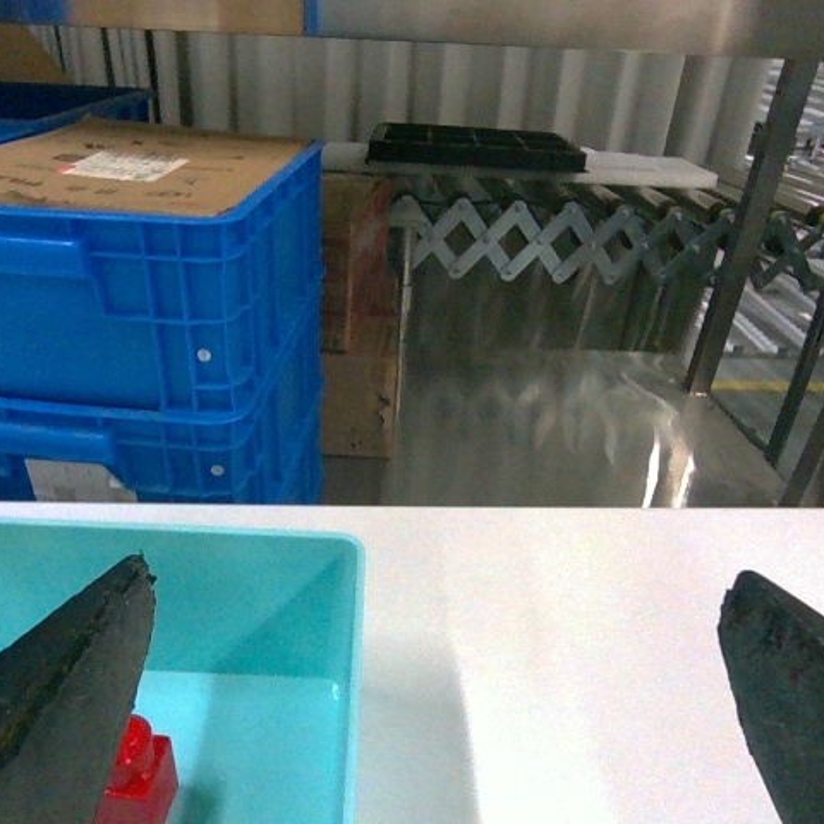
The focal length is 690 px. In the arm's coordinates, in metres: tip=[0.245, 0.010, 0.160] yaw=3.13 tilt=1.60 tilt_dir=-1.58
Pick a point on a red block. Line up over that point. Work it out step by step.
Red block: at (143, 775)
Spot straight below the gripper: below the picture
Error right in the picture ~ -0.103 m
Error up in the picture ~ 0.108 m
Picture right, in the arm's axes = (cos(yaw), sin(yaw)) = (cos(3.13), sin(3.13)) = (-1.000, 0.012)
Picture up, in the arm's axes = (-sin(yaw), cos(yaw)) = (-0.012, -1.000)
Move = error right * picture right + error up * picture up = -0.103 * (-1.000, 0.012) + 0.108 * (-0.012, -1.000) = (0.102, -0.109) m
Goal = tip + move = (0.245, 0.010) + (0.102, -0.109) = (0.347, -0.099) m
Length of the move = sqrt(0.102**2 + (-0.109)**2) = 0.149 m
Lined up before the move (within 0.02 m)? 0.149 >= 0.02, so no
